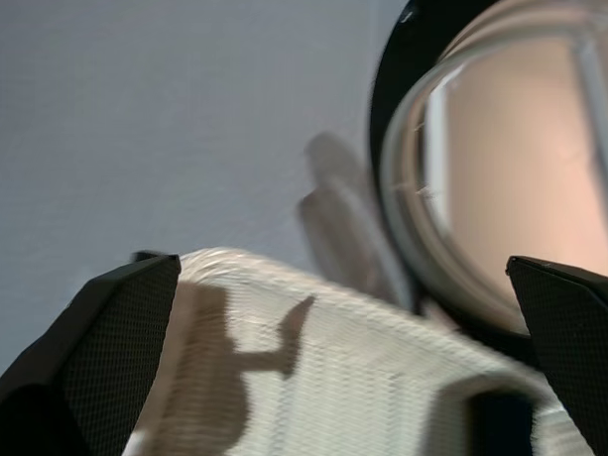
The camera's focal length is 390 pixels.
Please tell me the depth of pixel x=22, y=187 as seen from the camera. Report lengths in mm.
573mm
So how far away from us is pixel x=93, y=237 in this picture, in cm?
58.1cm
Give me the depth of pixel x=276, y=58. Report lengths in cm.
82.3cm
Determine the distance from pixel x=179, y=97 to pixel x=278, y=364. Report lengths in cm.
58.5cm
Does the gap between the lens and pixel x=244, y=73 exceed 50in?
no
